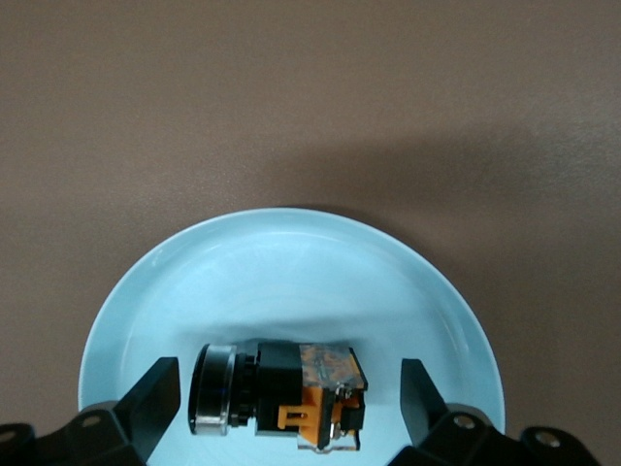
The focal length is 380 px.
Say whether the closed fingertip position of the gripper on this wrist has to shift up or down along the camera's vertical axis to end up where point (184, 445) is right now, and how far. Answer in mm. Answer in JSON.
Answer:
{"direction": "down", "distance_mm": 37}

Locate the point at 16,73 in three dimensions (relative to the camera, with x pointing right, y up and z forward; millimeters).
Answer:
(-134, 74, 169)

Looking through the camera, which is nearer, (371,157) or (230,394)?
(230,394)

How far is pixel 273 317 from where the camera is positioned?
0.166 meters

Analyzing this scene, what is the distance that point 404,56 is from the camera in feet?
0.513

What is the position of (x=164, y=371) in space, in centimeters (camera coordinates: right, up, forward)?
(-5.5, -4.9, 13.8)

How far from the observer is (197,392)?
140 mm

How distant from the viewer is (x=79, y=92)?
168 millimetres

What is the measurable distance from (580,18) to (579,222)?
82mm

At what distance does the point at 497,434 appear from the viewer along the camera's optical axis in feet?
0.341

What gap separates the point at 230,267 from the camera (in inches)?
6.38

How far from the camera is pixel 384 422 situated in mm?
170

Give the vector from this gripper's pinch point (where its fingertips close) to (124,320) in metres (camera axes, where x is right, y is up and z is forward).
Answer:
(-0.074, 0.025, 0.002)

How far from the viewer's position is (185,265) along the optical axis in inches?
6.39

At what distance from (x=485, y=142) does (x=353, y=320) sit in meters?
0.095

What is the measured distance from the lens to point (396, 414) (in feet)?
0.556

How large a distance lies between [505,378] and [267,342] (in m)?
0.110

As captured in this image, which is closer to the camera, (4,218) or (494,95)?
(494,95)

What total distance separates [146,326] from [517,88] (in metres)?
0.190

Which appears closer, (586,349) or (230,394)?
(230,394)

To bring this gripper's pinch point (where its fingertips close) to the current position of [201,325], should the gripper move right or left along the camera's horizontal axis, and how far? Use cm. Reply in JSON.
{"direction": "left", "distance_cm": 4.0}

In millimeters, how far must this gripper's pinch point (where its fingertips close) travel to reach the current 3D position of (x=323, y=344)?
21

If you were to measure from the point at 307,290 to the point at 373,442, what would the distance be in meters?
0.079

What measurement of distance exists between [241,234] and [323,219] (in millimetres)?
36

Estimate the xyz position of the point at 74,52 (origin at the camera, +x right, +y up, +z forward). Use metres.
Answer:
(-0.107, 0.082, 0.166)
